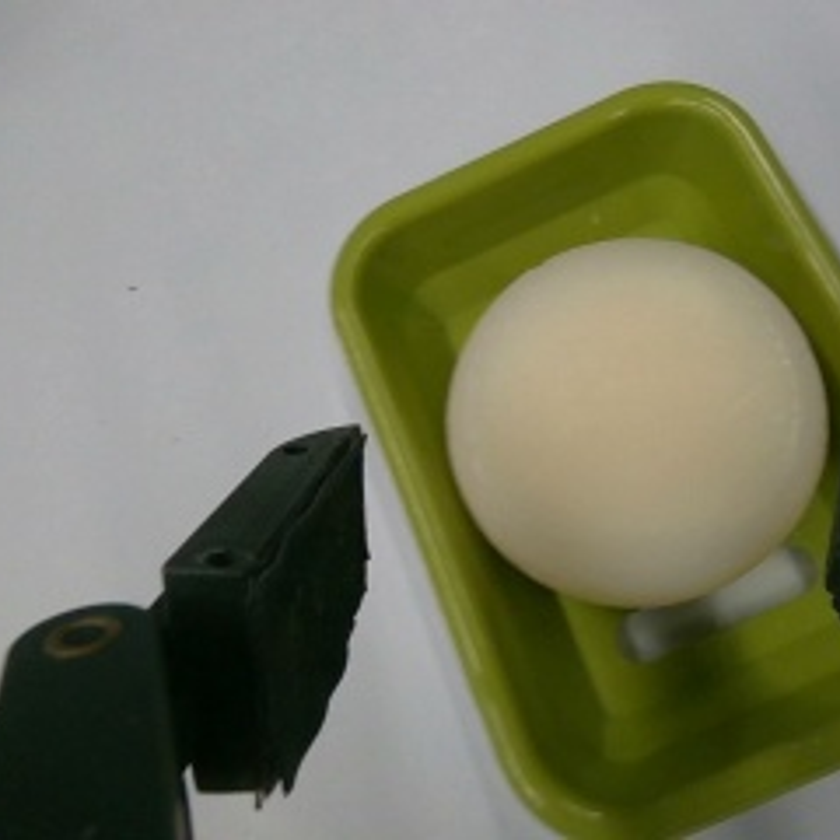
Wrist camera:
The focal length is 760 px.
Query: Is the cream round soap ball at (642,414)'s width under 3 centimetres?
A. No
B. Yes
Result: A. No
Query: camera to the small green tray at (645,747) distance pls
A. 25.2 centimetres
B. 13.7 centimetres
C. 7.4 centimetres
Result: B. 13.7 centimetres
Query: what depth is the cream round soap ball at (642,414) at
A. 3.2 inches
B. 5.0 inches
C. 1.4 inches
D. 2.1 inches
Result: B. 5.0 inches
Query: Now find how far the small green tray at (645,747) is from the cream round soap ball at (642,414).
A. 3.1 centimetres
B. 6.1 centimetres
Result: B. 6.1 centimetres
